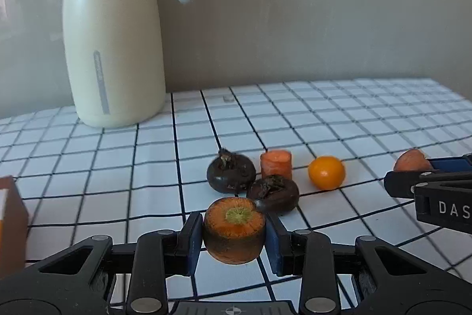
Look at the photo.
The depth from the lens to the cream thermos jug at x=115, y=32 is 31.2 cm.
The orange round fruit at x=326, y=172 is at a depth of 25.6 cm.
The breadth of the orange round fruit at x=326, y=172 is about 3.5 cm.
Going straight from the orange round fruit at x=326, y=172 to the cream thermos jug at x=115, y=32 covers 27.7 cm.
